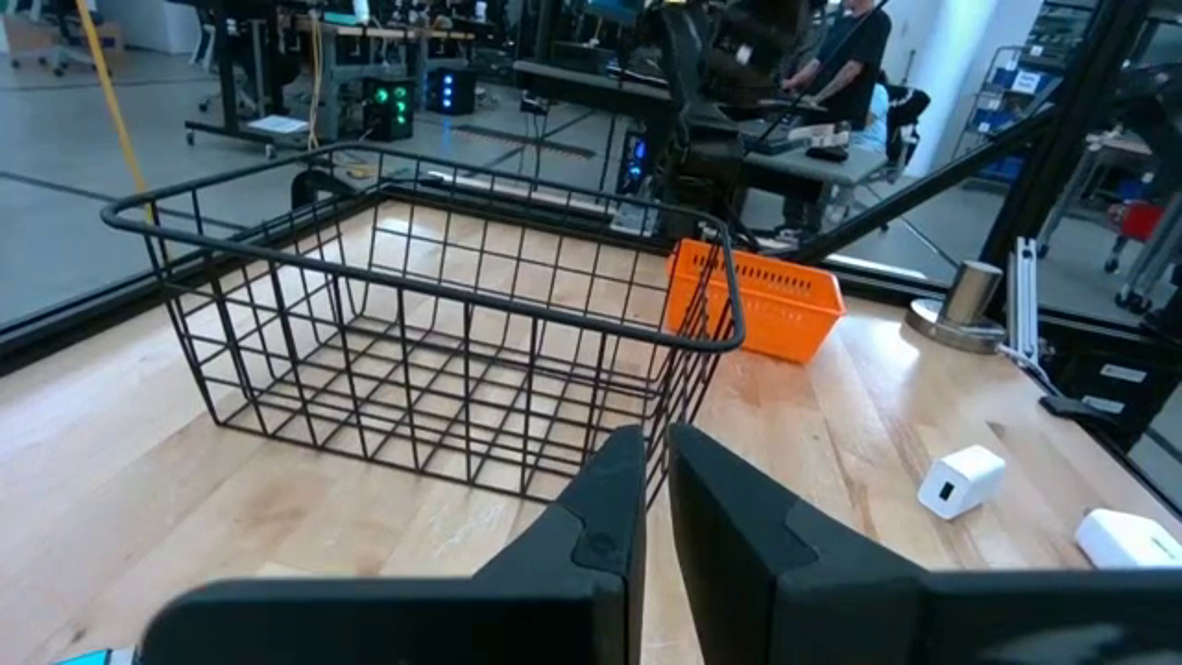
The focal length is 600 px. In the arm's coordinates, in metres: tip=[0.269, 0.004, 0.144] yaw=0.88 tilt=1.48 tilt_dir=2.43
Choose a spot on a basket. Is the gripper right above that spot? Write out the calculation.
Basket: pixel (375, 302)
Going straight down, the gripper lands: below the picture
Error right in the picture ≈ -0.166 m
Error up in the picture ≈ 0.359 m
Picture right, in the arm's axes = (cos(yaw), sin(yaw)) = (cos(0.88), sin(0.88)) = (0.637, 0.771)
Picture up, in the arm's axes = (-sin(yaw), cos(yaw)) = (-0.771, 0.637)
Move = error right · picture right + error up · picture up = -0.166 · (0.637, 0.771) + 0.359 · (-0.771, 0.637) = (-0.383, 0.101) m
New position = tip + move = (0.269, 0.004) + (-0.383, 0.101) = (-0.114, 0.105) m
Length of the move = √((-0.383)² + 0.101²) = 0.396 m
Lined up (within 0.02 m)? 0.396 ≥ 0.02, so no
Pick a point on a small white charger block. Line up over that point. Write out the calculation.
Small white charger block: pixel (963, 481)
Going straight down, the gripper lands: below the picture
Error right in the picture ≈ 0.229 m
Error up in the picture ≈ 0.187 m
Picture right, in the arm's axes = (cos(yaw), sin(yaw)) = (cos(0.88), sin(0.88)) = (0.637, 0.771)
Picture up, in the arm's axes = (-sin(yaw), cos(yaw)) = (-0.771, 0.637)
Move = error right · picture right + error up · picture up = 0.229 · (0.637, 0.771) + 0.187 · (-0.771, 0.637) = (0.002, 0.296) m
New position = tip + move = (0.269, 0.004) + (0.002, 0.296) = (0.271, 0.300) m
Length of the move = √(0.002² + 0.296²) = 0.296 m
Lined up before moving (within 0.02 m)? 0.296 ≥ 0.02, so no
